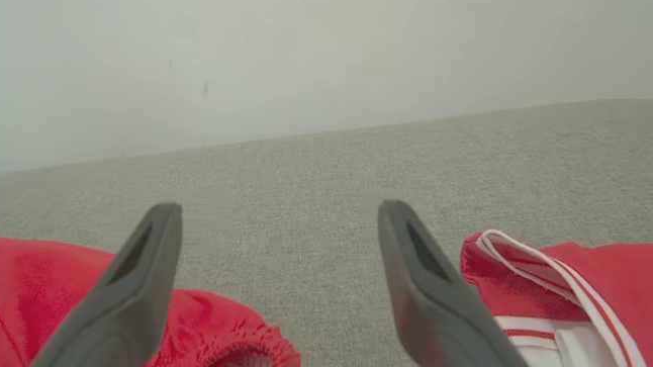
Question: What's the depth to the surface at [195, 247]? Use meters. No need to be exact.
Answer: 0.29 meters

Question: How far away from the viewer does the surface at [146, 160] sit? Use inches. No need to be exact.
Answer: 16 inches

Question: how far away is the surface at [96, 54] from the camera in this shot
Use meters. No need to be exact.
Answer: 0.51 meters

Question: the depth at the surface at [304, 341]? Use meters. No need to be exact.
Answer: 0.23 meters

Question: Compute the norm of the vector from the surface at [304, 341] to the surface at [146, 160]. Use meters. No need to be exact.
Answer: 0.24 meters

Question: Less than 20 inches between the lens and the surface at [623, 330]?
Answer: Yes

